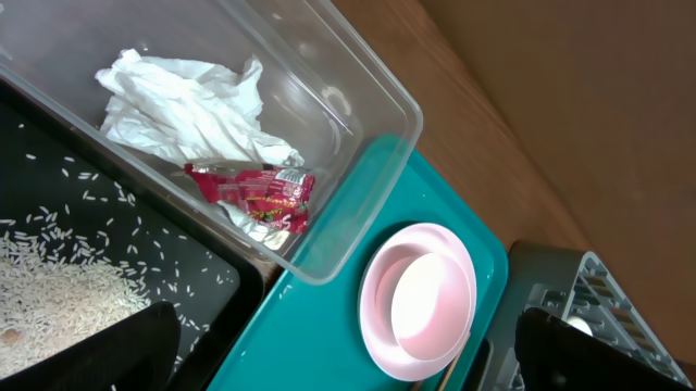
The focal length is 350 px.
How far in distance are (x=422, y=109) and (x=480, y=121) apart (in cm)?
11.5

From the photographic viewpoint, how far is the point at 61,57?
0.877ft

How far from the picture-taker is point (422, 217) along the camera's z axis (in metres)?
0.454

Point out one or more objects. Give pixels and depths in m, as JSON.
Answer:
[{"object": "red-and-white wrapper", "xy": [257, 196], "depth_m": 0.297}]

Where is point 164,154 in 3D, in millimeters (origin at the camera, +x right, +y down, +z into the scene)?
(-147, -34, 279)

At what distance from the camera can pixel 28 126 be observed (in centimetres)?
25.5

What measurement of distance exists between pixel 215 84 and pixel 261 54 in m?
0.073

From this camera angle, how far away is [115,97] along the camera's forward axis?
26.3 centimetres

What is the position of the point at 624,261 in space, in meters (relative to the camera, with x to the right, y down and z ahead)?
(0.523, 0.123, 0.666)

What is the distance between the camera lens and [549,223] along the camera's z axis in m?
0.614

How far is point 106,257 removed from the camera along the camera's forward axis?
0.275 m

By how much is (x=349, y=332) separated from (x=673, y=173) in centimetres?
47.2

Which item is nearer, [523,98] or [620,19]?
[620,19]

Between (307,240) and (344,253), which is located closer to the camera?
(344,253)

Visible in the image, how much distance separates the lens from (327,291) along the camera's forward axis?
380 millimetres

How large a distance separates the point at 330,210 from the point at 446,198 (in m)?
0.181

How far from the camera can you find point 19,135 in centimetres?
25.2

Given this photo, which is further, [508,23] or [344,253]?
[508,23]
